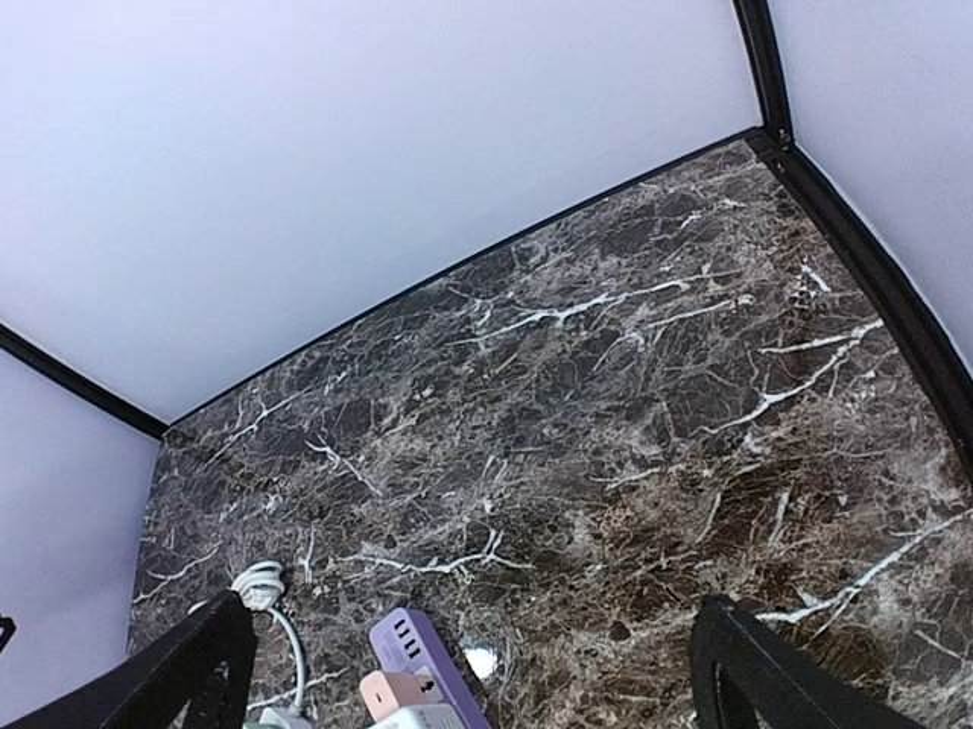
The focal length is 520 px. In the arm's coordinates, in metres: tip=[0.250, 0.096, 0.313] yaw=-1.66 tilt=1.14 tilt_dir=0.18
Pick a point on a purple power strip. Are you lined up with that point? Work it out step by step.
Purple power strip: pixel (406, 644)
Spot straight below the gripper: (692, 653)
Gap right in the image ≈ -0.231 m
Gap up in the image ≈ 0.027 m
Image right, in the arm's axes = (cos(yaw), sin(yaw)) = (cos(-1.66), sin(-1.66)) = (-0.089, -0.996)
Image up, in the arm's axes = (-sin(yaw), cos(yaw)) = (0.996, -0.089)
Move = gap right × image right + gap up × image up = -0.231 × (-0.089, -0.996) + 0.027 × (0.996, -0.089) = (0.047, 0.228) m
New position = tip + move = (0.250, 0.096) + (0.047, 0.228) = (0.297, 0.324) m
Length of the move = √(0.047² + 0.228²) = 0.233 m
Lined up (within 0.02 m)? 0.233 ≥ 0.02, so no
